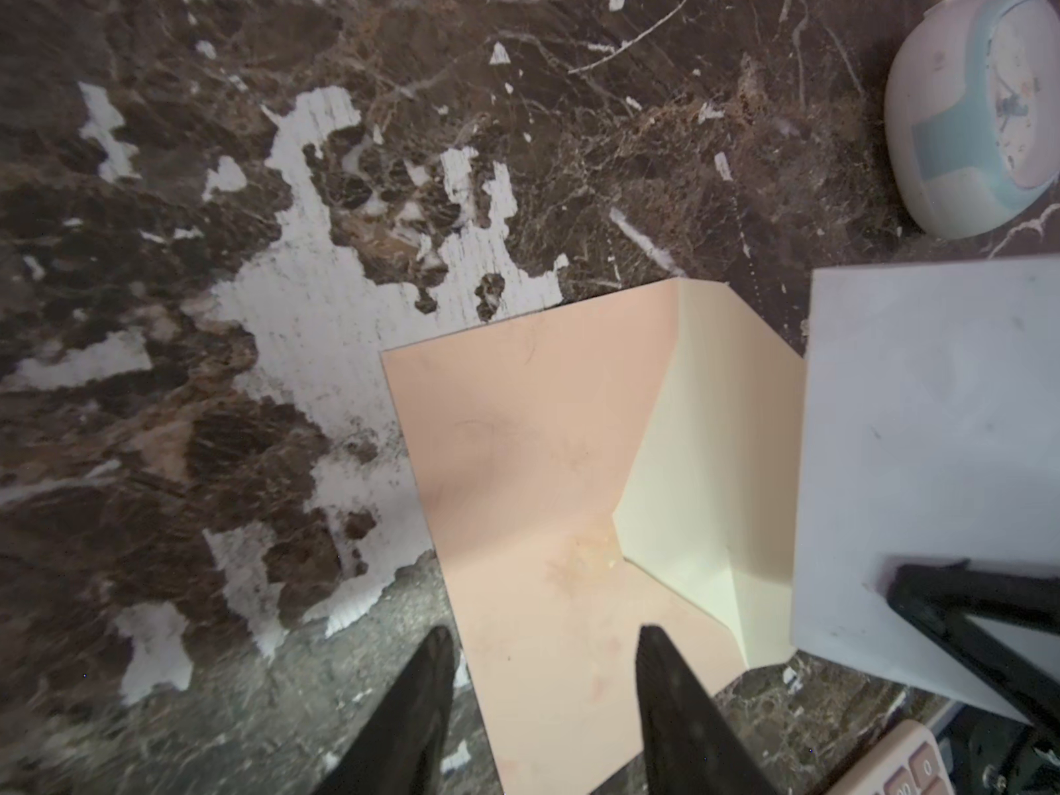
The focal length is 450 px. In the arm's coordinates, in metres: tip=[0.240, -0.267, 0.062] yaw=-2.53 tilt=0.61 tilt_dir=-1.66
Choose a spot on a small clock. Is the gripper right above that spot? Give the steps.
Small clock: at (982, 95)
Going straight down, the gripper lands at: (470, 565)
Gap right in the picture: about 0.208 m
Gap up in the picture: about 0.167 m
Picture right, in the arm's axes = (cos(yaw), sin(yaw)) = (cos(-2.53), sin(-2.53)) = (-0.819, -0.574)
Picture up, in the arm's axes = (-sin(yaw), cos(yaw)) = (0.574, -0.819)
Move = gap right * picture right + gap up * picture up = 0.208 * (-0.819, -0.574) + 0.167 * (0.574, -0.819) = (-0.074, -0.256) m
New position = tip + move = (0.240, -0.267) + (-0.074, -0.256) = (0.166, -0.523) m
Length of the move = sqrt((-0.074)^2 + (-0.256)^2) = 0.266 m
Lined up (within 0.02 m)? 0.266 >= 0.02, so no
